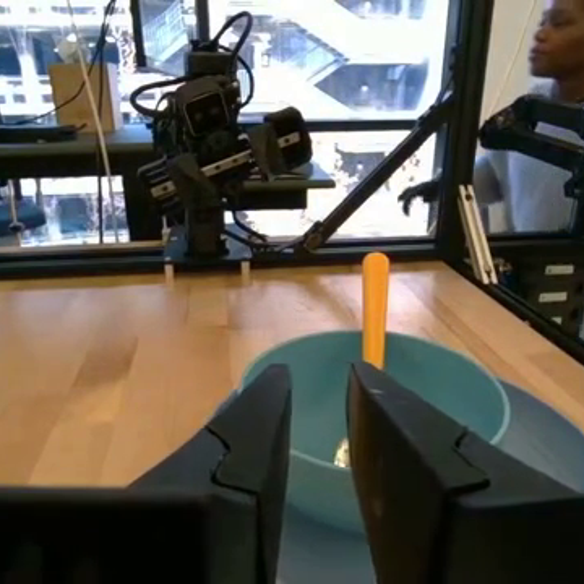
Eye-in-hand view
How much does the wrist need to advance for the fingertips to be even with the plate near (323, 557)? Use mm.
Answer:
Something like 126 millimeters.
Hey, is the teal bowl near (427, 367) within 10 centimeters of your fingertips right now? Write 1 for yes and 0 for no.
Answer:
0
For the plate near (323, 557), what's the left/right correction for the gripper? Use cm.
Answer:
It comes to 2 centimeters to the right.
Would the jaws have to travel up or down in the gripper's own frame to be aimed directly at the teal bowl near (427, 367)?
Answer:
Move down.
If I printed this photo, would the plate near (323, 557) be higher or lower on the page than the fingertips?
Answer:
The plate near (323, 557) is lower in the photo.
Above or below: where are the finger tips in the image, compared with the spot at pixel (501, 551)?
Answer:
In the image, the finger tips are above the spot at pixel (501, 551).
